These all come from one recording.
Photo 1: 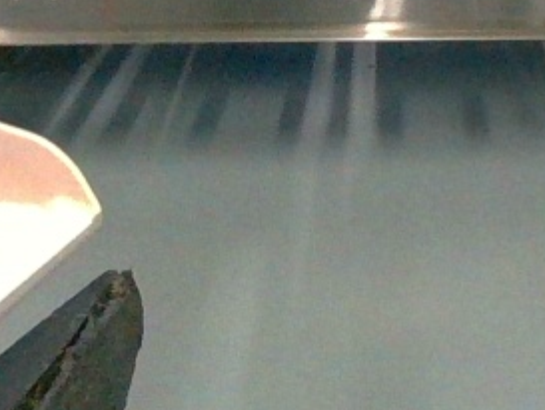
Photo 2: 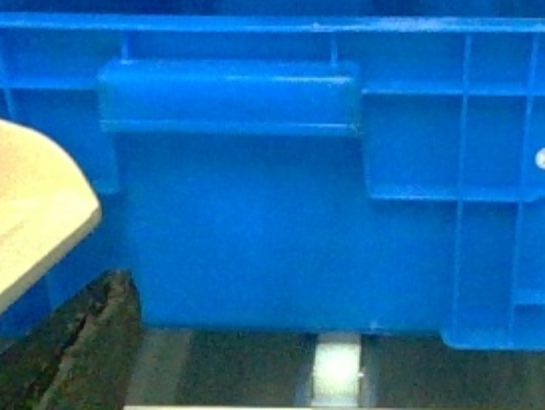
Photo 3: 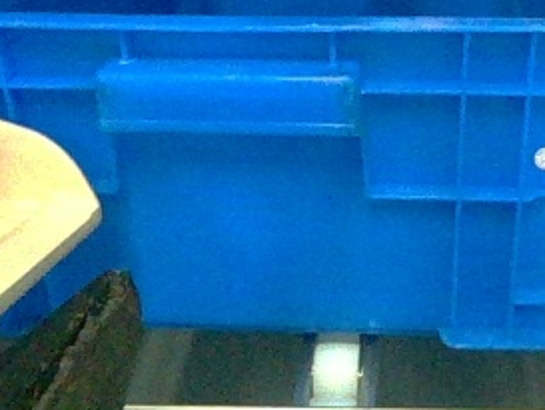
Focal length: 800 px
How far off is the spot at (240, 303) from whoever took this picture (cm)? approximately 39 cm
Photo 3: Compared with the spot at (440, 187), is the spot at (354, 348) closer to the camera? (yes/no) no
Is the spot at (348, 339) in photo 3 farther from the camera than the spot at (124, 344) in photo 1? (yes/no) yes
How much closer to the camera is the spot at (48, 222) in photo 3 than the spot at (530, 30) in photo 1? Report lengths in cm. 86 cm
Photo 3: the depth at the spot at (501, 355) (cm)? approximately 41 cm
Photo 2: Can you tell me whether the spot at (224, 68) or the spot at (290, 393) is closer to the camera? the spot at (224, 68)
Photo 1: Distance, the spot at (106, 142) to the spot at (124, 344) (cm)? approximately 150 cm
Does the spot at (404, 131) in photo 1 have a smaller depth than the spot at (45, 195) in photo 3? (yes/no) no
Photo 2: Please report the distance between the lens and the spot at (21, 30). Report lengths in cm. approximately 33 cm
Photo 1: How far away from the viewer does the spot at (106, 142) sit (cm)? approximately 156 cm
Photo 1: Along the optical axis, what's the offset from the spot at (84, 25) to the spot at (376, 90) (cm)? approximately 36 cm
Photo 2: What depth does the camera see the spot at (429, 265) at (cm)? approximately 36 cm
